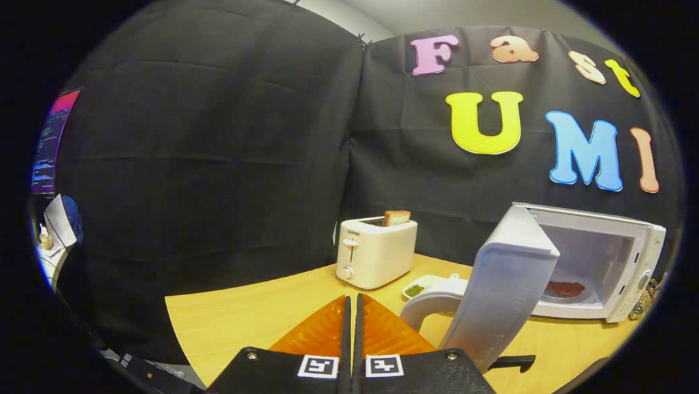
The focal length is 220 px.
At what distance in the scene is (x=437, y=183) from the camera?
0.775 m

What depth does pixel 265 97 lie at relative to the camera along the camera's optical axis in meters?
0.724

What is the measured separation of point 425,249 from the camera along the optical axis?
777 mm

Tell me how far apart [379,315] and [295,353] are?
0.186 feet

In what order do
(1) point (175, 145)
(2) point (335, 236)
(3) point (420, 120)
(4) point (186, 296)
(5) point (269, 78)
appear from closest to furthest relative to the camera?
(4) point (186, 296) < (1) point (175, 145) < (5) point (269, 78) < (3) point (420, 120) < (2) point (335, 236)

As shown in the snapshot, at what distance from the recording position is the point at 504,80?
616 mm

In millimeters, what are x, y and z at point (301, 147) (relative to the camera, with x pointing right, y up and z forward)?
(-192, 226, 853)

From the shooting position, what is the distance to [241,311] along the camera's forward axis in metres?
0.306

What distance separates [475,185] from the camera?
2.249ft

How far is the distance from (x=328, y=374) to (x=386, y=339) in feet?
0.134

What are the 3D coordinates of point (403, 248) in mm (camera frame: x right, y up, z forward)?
(129, -141, 510)

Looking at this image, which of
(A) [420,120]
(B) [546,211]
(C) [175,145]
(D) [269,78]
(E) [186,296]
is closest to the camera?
(B) [546,211]

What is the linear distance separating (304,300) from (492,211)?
25.50 inches

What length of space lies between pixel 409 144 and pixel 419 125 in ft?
0.333

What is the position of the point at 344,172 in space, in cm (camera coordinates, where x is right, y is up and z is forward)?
(-2.5, 13.0, 100.9)

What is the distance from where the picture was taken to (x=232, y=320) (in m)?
0.274

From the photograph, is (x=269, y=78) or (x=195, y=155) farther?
(x=269, y=78)

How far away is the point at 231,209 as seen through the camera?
68.2 cm

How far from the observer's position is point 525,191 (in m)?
0.563

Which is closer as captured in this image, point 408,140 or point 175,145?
point 175,145

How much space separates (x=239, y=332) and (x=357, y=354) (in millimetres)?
293

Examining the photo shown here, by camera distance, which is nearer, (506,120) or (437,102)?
(506,120)

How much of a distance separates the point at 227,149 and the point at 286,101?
1.052 feet
